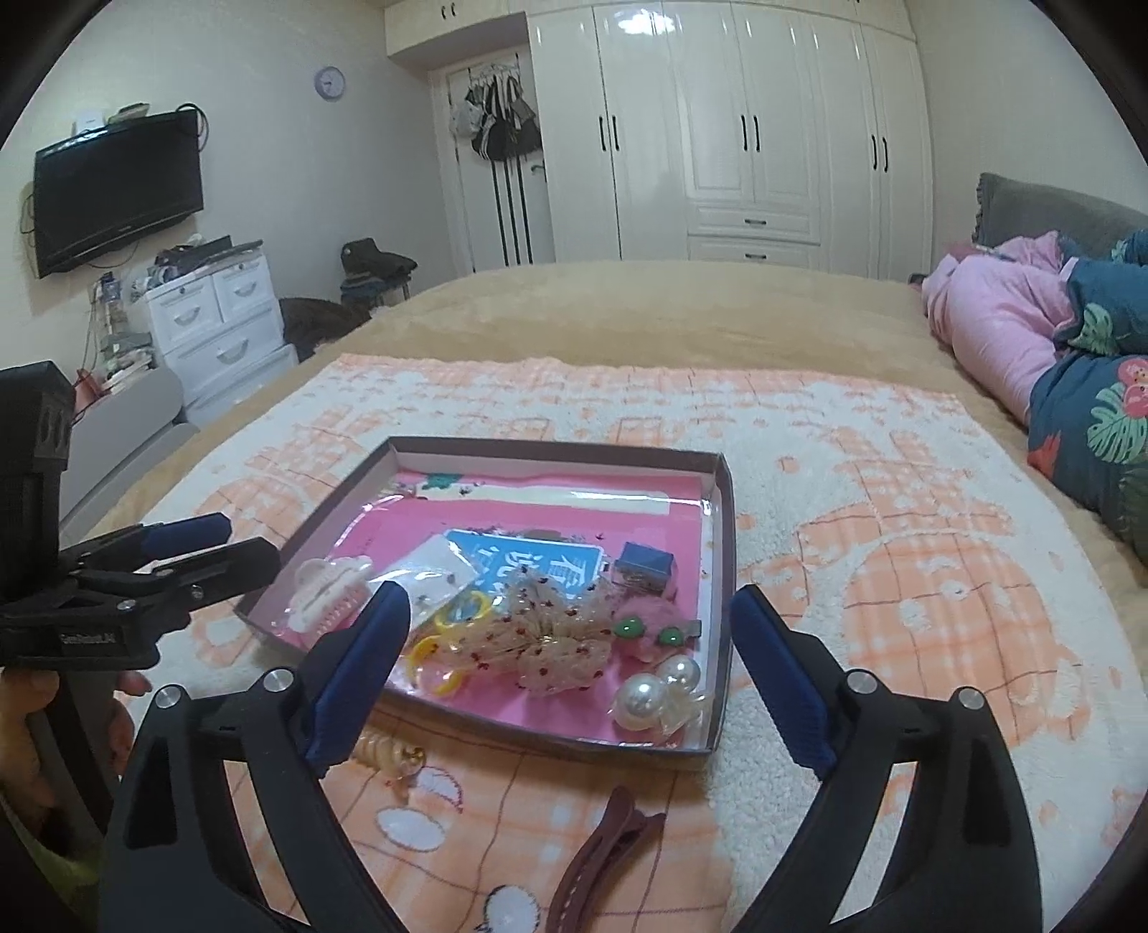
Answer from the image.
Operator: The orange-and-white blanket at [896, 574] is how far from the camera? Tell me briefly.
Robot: Its depth is about 23.7 centimeters.
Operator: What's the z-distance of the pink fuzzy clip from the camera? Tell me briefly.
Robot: Roughly 21.1 centimeters from the viewpoint.
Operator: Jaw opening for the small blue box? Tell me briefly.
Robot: 3.3 centimeters or so.
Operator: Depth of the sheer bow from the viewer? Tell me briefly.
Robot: It's about 21.1 centimeters away.
